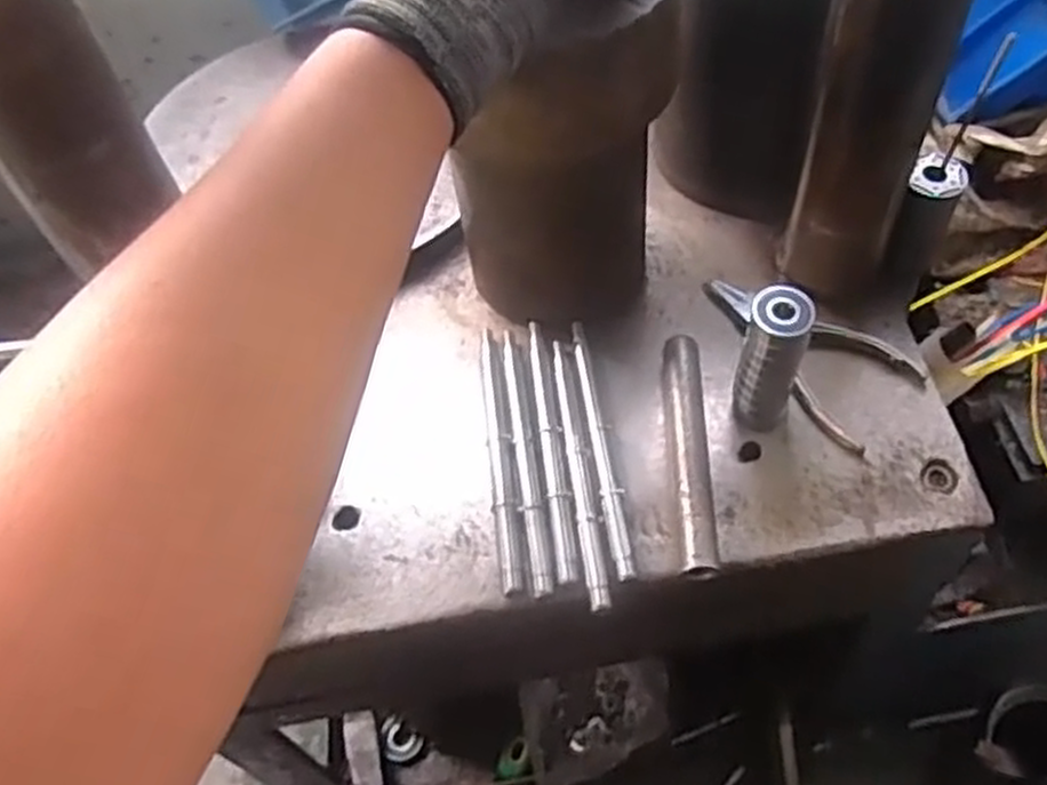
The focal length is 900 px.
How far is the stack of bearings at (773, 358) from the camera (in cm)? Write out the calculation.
Edges: (790, 285), (753, 432)
Physical size ≈ 8.2 cm
Size in the image = √((790 - 753)² + (432 - 285)²) = 152 px
Depth = focal length × physical size / size in the image = 900 × 8.2 / 152 = 48.6 cm
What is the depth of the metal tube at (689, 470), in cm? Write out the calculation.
Edges: (677, 335), (700, 576)
Physical size ≈ 13.3 cm
Size in the image = √((700 - 677)² + (576 - 335)²) = 242 px
Depth = focal length × physical size / size in the image = 900 × 13.3 / 242 = 49.5 cm
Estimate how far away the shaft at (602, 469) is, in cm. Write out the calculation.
Edges: (580, 325), (626, 581)
Physical size ≈ 14.5 cm
Size in the image = √((626 - 580)² + (581 - 325)²) = 260 px
Depth = focal length × physical size / size in the image = 900 × 14.5 / 260 = 50.2 cm
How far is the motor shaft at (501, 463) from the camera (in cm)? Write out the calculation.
Edges: (489, 329), (514, 597)
Physical size ≈ 15.0 cm
Size in the image = √((514 - 489)² + (597 - 329)²) = 269 px
Depth = focal length × physical size / size in the image = 900 × 15.0 / 269 = 50.2 cm
